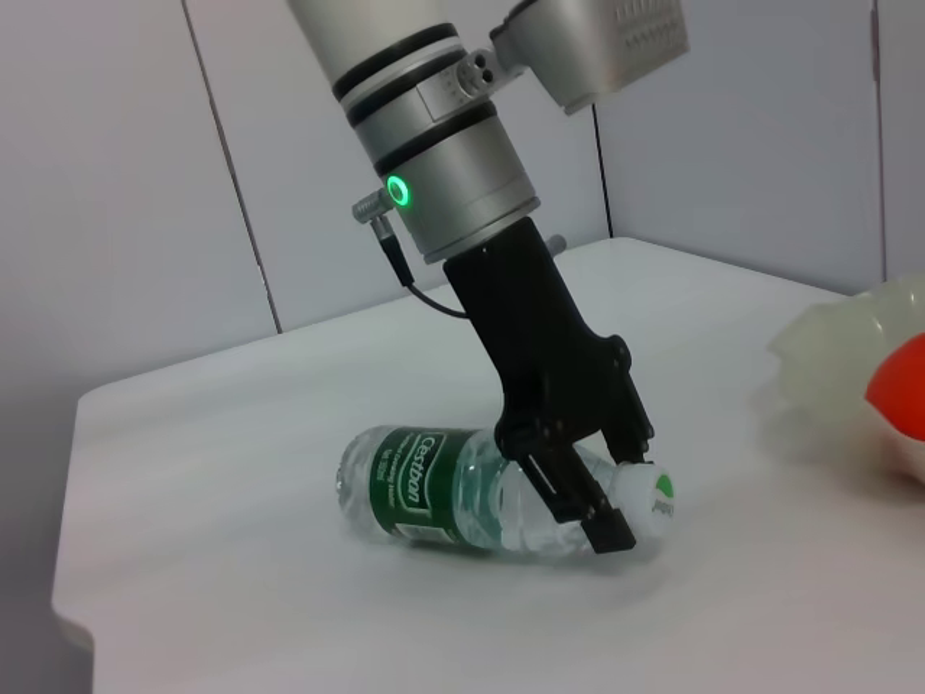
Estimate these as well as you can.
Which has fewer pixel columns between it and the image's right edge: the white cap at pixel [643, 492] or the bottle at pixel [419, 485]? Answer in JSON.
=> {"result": "the white cap"}
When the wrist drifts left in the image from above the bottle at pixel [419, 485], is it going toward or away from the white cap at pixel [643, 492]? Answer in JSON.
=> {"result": "away from"}
